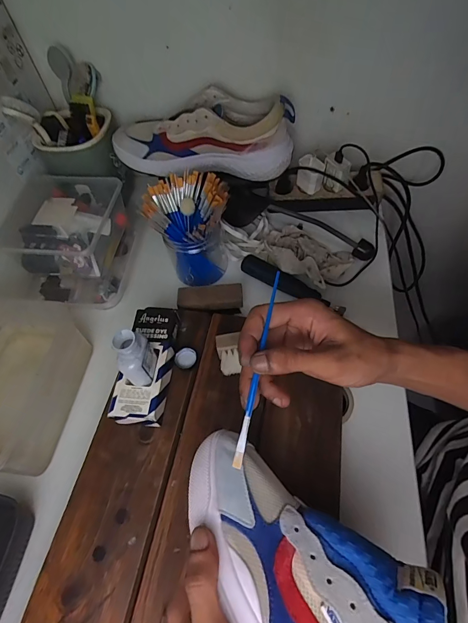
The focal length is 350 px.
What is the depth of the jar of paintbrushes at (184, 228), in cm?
52.6
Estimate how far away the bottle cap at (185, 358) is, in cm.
44.8
